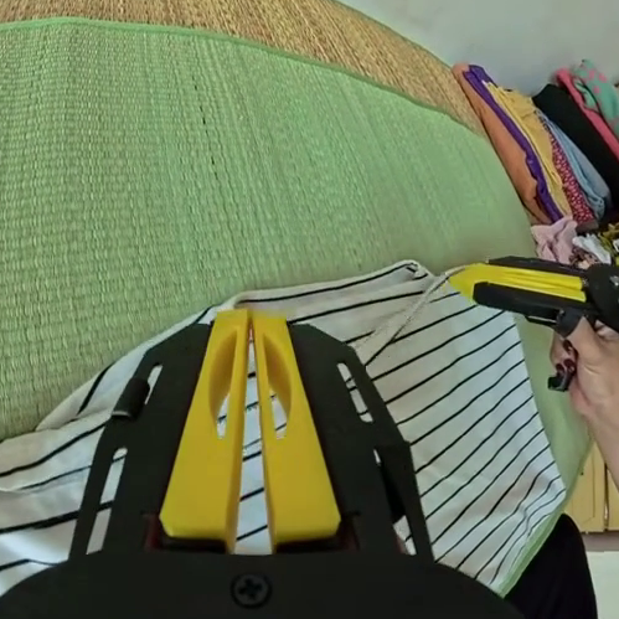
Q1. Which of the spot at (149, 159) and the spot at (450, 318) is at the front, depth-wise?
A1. The spot at (149, 159).

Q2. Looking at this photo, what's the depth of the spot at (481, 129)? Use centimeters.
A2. Approximately 102.7cm.

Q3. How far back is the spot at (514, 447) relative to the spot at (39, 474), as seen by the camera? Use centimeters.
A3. Approximately 33.6cm.

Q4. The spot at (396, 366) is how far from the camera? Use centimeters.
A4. Approximately 41.1cm.

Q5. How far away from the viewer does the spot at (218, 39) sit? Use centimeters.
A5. Approximately 44.7cm.

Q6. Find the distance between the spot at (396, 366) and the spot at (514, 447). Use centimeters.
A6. Approximately 31.4cm.

